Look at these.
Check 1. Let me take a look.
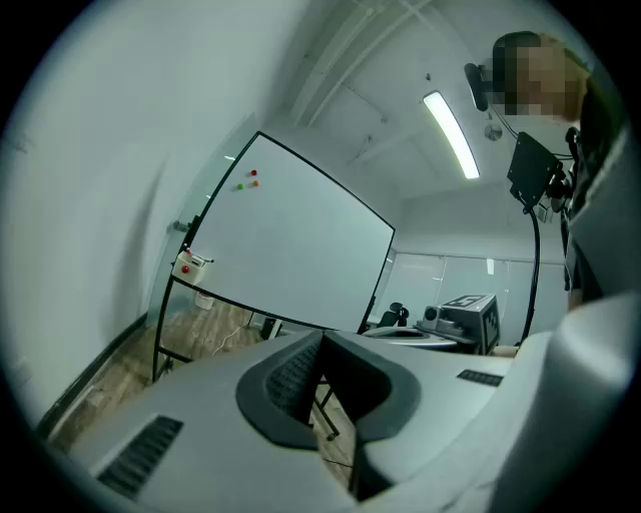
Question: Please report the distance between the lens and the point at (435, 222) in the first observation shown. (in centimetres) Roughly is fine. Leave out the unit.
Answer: 278

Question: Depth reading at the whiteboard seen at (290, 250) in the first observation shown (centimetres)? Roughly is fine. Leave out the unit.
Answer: 80

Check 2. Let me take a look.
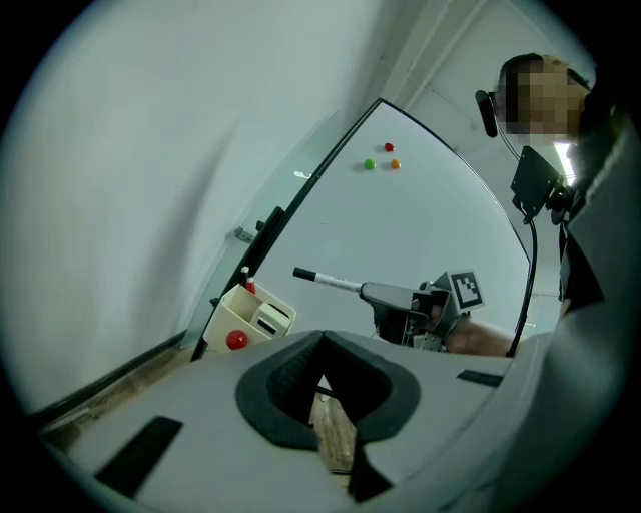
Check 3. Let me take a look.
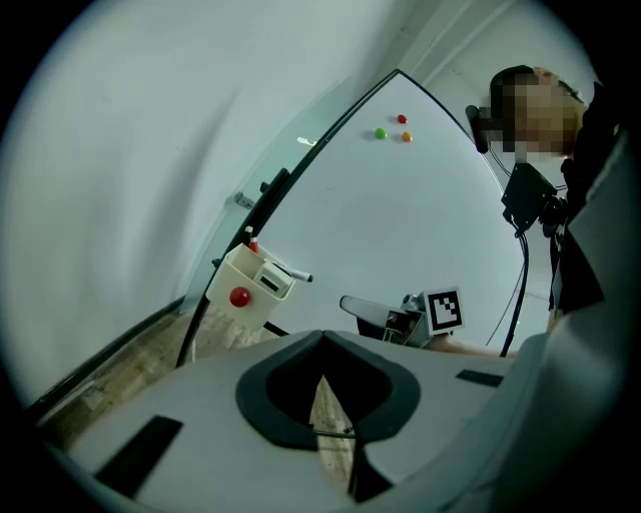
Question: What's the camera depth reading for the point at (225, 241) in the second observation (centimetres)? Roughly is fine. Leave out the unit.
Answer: 92

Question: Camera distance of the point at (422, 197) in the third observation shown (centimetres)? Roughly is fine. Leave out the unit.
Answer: 33

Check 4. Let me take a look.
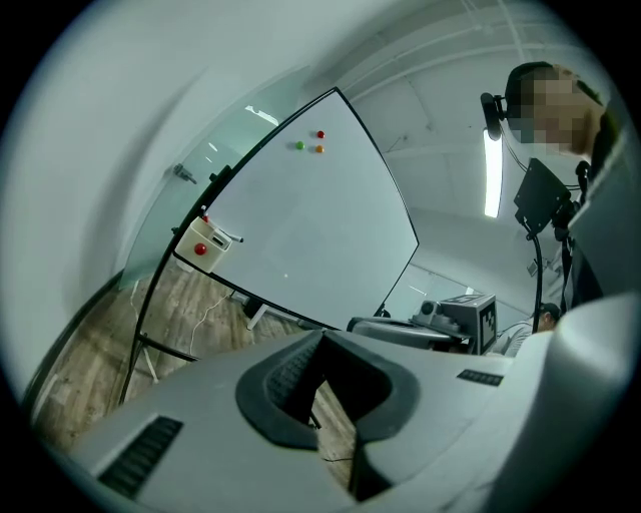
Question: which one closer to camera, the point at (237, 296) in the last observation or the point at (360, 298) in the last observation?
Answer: point at (360, 298) in the last observation

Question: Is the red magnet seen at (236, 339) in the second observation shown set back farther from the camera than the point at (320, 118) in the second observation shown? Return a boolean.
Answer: False

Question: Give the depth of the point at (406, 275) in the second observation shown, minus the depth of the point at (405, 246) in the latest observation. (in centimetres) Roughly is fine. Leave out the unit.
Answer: -66

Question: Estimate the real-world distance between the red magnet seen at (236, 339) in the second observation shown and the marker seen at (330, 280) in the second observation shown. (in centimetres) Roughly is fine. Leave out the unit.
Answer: 17

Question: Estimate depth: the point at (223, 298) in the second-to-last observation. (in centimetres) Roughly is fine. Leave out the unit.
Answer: 22

